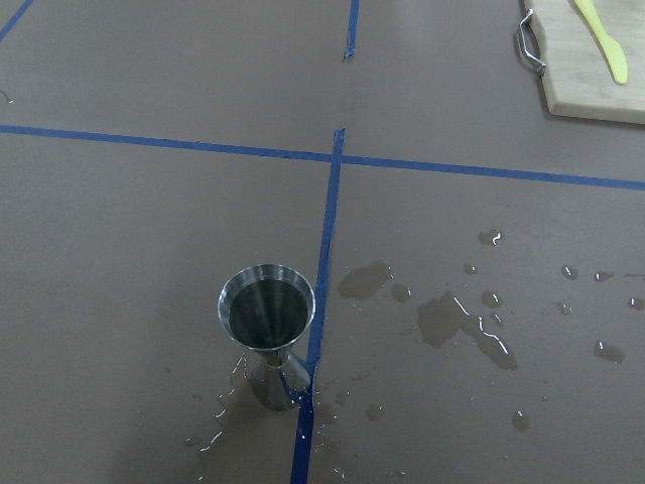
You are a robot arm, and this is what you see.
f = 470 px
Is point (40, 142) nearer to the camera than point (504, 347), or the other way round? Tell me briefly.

Point (504, 347) is the nearer one.

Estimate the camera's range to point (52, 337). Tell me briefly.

342 mm, roughly.

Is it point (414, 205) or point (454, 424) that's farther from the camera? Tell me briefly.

Point (414, 205) is more distant.

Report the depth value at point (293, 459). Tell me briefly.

Depth: 299 mm.

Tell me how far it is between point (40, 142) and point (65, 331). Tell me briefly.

Estimated: 208 mm.

